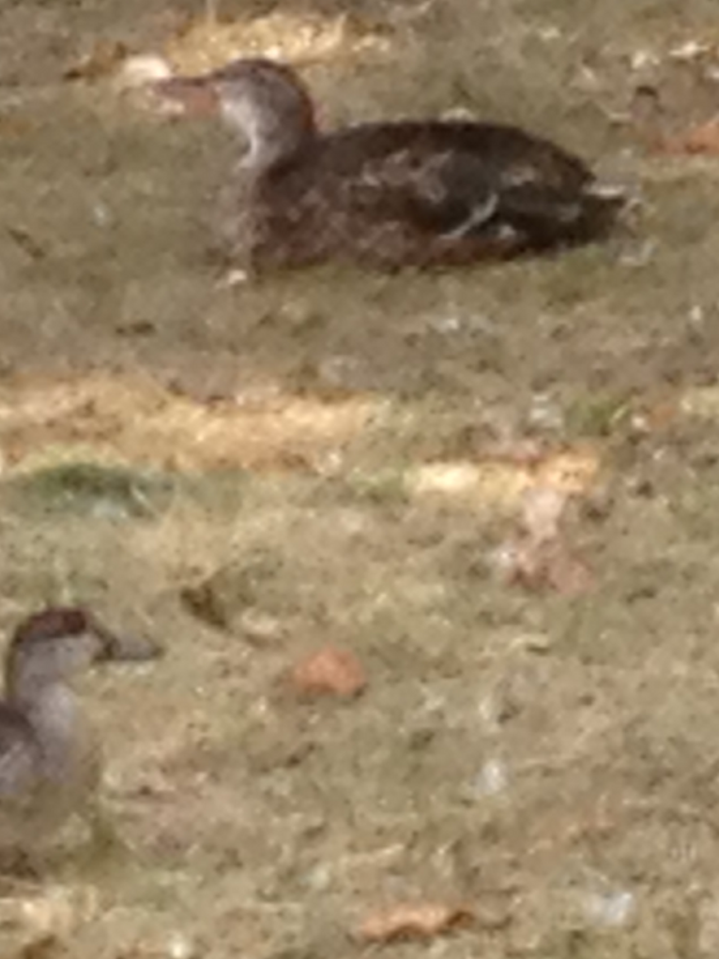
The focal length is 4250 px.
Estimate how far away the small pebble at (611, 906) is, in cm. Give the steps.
Edge pixels: (582, 907), (635, 907)
Physical size: about 7.3 cm
Apparent size = 635 - 582 = 53 px
Distance from the camera = focal length * physical size / apparent size = 4250 * 7.3 / 53 = 585.4 cm
